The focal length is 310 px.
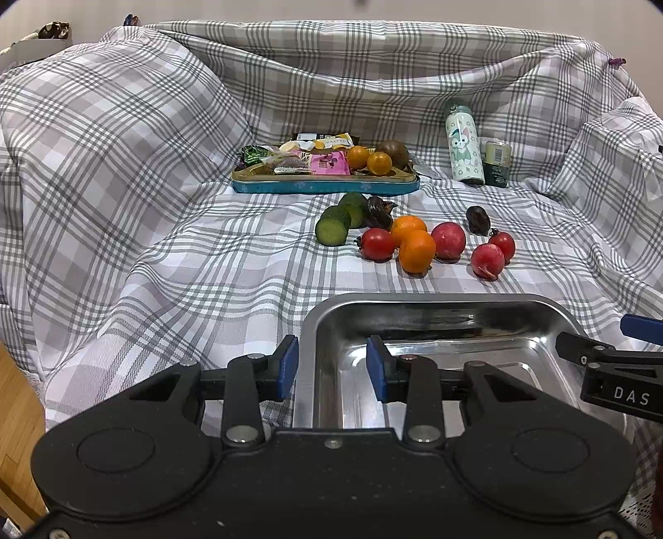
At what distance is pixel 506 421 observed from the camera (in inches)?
2.33

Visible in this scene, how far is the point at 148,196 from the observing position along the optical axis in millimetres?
356

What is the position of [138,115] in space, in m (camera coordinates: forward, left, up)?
(0.336, 0.281, 0.222)

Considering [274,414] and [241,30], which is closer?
[274,414]

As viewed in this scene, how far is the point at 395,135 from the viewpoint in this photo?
61.7 centimetres

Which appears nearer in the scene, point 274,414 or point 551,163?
point 274,414

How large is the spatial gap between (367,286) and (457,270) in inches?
4.07

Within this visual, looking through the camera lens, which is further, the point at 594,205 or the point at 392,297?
the point at 594,205

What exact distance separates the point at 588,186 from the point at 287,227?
0.56 m

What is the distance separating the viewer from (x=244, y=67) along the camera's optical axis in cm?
50.1

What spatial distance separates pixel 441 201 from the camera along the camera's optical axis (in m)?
0.46

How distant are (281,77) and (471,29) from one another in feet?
1.32

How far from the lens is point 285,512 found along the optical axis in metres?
0.04

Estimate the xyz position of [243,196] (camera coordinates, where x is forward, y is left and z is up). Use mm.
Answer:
(436, 135, 109)

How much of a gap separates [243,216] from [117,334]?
27.8 centimetres

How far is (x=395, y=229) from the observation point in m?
0.33

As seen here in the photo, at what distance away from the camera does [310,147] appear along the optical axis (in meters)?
0.52

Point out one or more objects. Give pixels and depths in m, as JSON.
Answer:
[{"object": "empty steel tray", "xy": [435, 299], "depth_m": 0.248}, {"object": "small can", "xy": [497, 164], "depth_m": 0.529}, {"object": "blue tin tray", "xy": [325, 187], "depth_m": 0.453}, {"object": "printed bottle", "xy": [464, 149], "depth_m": 0.524}]
